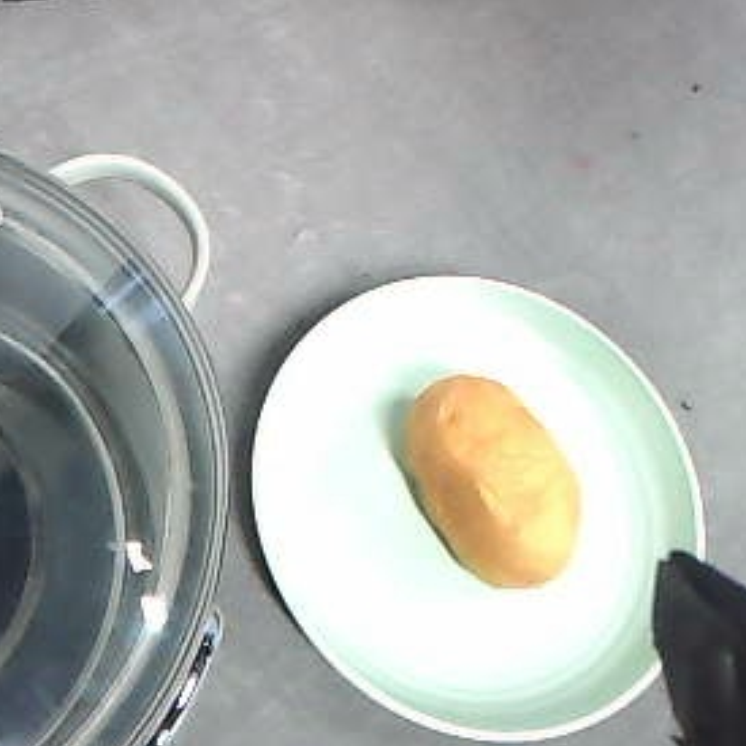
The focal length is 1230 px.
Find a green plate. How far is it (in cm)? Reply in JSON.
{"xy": [478, 663], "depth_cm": 52.7}
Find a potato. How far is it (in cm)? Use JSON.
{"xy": [497, 486], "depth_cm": 50.9}
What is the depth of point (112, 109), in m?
0.607
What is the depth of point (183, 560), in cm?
39.2
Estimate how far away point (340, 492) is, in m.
0.546
